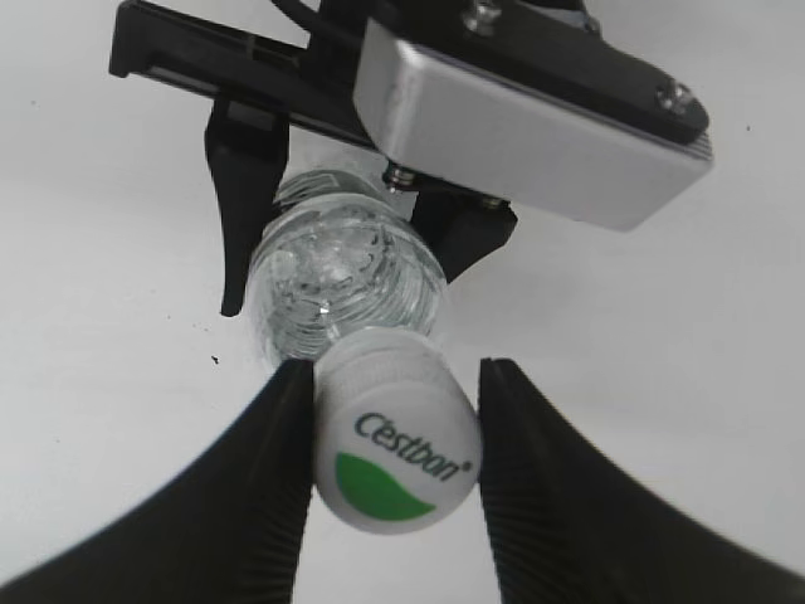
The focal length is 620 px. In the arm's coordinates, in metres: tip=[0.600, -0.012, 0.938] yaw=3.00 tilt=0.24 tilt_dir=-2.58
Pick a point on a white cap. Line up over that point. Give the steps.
White cap: at (396, 446)
Where the gripper would land: (399, 408)
Gap right in the picture ≈ -0.003 m
Gap up in the picture ≈ 0.003 m
Picture right, in the arm's axes = (cos(yaw), sin(yaw)) = (cos(3.00), sin(3.00)) = (-0.990, 0.141)
Picture up, in the arm's axes = (-sin(yaw), cos(yaw)) = (-0.141, -0.990)
Move = gap right × picture right + gap up × picture up = -0.003 × (-0.990, 0.141) + 0.003 × (-0.141, -0.990) = (0.003, -0.003) m
Target = tip + move = (0.600, -0.012) + (0.003, -0.003) = (0.603, -0.015) m
Distance to move = √(0.003² + (-0.003)²) = 0.004 m
Lined up before moving (within 0.02 m)? 0.004 < 0.02, so yes
